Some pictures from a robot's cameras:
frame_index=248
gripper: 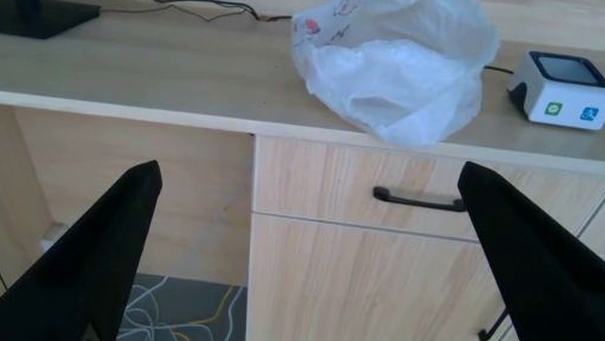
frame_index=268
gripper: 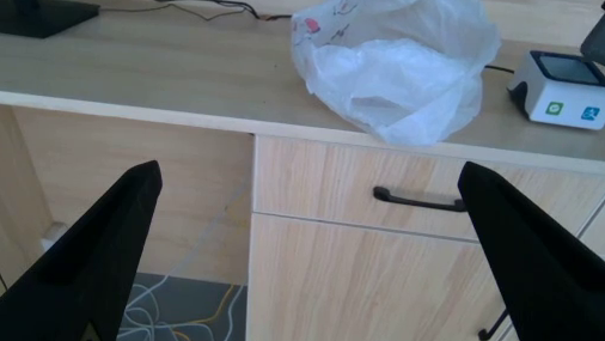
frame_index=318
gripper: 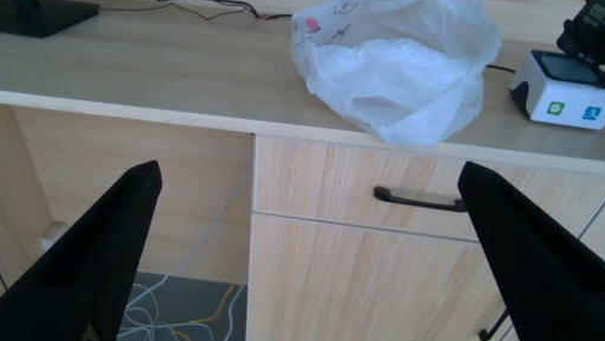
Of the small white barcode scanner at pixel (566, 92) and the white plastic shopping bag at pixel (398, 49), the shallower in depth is the white plastic shopping bag.
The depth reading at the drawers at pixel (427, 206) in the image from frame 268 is 20.4 inches.
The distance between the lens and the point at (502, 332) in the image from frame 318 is 26.6 inches.
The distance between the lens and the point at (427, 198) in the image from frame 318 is 21.0 inches.
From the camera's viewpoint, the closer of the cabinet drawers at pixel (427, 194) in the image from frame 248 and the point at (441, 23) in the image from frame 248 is the cabinet drawers at pixel (427, 194) in the image from frame 248.
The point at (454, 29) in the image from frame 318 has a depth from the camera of 23.7 inches.
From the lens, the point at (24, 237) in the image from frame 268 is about 45.1 inches away.
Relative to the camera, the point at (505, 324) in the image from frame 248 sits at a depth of 26.4 inches.
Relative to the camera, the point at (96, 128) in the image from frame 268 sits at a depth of 41.6 inches.
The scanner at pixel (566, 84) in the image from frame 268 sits 21.0 inches from the camera.
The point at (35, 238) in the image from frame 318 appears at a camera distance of 47.0 inches.
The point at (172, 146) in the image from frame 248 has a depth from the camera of 42.1 inches.
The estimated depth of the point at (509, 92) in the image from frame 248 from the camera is 24.4 inches.
